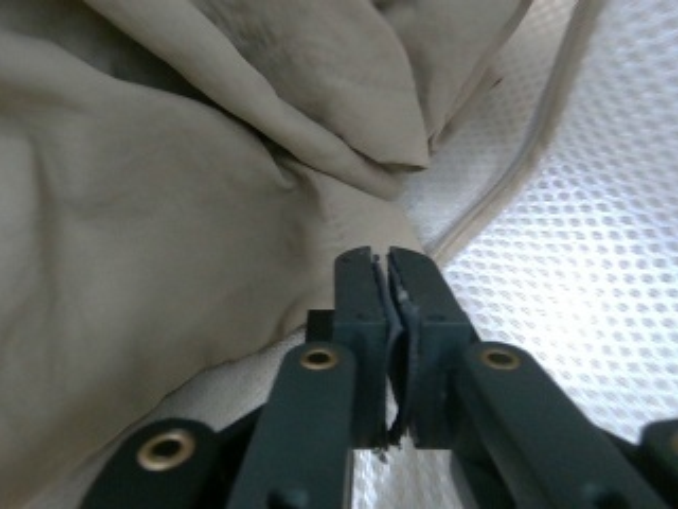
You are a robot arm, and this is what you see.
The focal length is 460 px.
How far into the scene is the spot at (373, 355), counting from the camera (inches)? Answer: 3.0 inches
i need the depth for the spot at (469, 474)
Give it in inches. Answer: 2.7 inches
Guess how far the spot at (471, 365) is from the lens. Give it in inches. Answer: 2.6 inches
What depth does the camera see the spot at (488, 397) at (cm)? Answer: 6.0 centimeters
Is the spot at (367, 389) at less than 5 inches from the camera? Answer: Yes
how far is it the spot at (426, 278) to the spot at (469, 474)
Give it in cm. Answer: 3.6 centimeters
